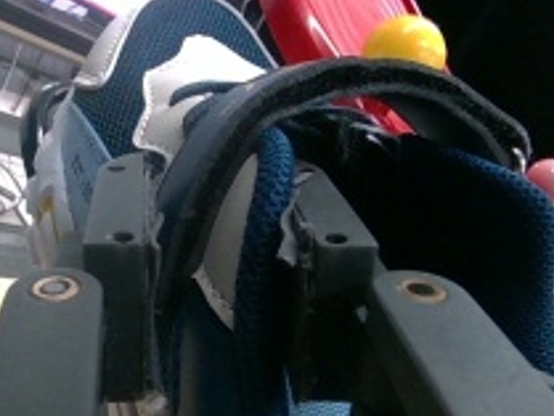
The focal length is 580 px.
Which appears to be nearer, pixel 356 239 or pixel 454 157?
pixel 356 239

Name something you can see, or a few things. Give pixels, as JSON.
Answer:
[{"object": "yellow ball", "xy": [404, 38]}]

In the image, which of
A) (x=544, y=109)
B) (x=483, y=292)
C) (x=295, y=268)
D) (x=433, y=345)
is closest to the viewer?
(x=433, y=345)

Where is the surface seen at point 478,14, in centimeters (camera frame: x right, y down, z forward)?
(50.2, -49.5, 158.8)

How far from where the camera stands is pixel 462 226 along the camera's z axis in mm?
114

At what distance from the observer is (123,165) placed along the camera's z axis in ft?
0.375

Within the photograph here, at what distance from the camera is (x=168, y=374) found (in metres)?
0.094

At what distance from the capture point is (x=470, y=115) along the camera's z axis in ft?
0.386

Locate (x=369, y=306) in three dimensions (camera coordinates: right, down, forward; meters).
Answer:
(0.012, 0.013, 0.080)

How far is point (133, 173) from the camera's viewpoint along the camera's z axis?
108 millimetres

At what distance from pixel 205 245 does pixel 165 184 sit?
1.7 centimetres

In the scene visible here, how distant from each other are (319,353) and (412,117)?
0.175ft

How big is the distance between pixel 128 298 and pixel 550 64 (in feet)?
5.193

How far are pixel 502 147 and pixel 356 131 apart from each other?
0.027m

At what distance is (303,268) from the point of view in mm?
86

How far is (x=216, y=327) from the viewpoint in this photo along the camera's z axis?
0.093 meters

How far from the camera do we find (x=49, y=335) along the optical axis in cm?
6.4

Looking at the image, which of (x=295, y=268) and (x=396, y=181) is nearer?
(x=295, y=268)
